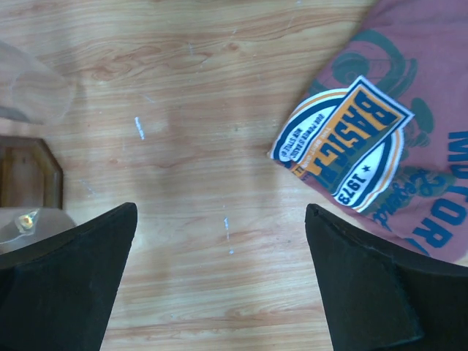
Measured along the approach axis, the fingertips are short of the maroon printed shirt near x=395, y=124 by 5.0 inches.
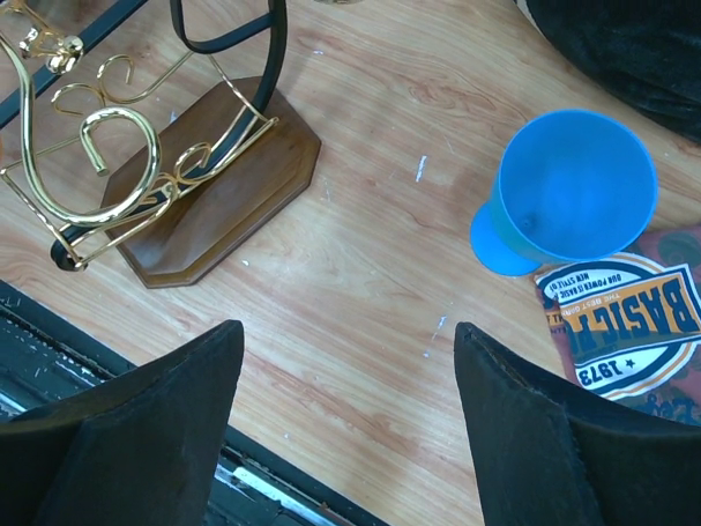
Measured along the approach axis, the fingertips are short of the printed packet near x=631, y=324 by 4.9 inches.
